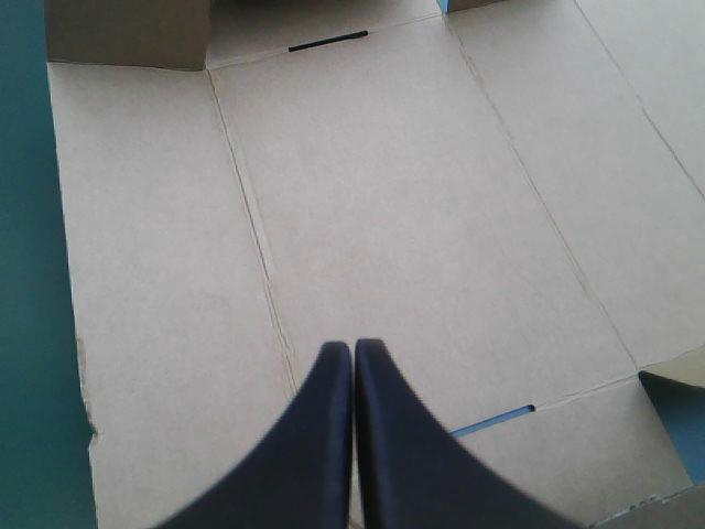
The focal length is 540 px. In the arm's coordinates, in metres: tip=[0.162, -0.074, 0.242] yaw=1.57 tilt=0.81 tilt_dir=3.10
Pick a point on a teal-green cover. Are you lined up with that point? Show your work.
Teal-green cover: pixel (45, 429)
Where the gripper would land if lowered straight down: (340, 449)
Error right in the image ≈ -0.153 m
Error up in the image ≈ 0.014 m
Image right, in the arm's axes = (cos(yaw), sin(yaw)) = (cos(1.57), sin(1.57)) = (0.001, 1.000)
Image up, in the arm's axes = (-sin(yaw), cos(yaw)) = (-1.000, 0.001)
Move = error right × image right + error up × image up = -0.153 × (0.001, 1.000) + 0.014 × (-1.000, 0.001) = (-0.014, -0.153) m
Target = tip + move = (0.162, -0.074) + (-0.014, -0.153) = (0.148, -0.227) m
Distance to move = √((-0.014)² + (-0.153)²) = 0.154 m
Lined up (within 0.02 m)? 0.154 ≥ 0.02, so no
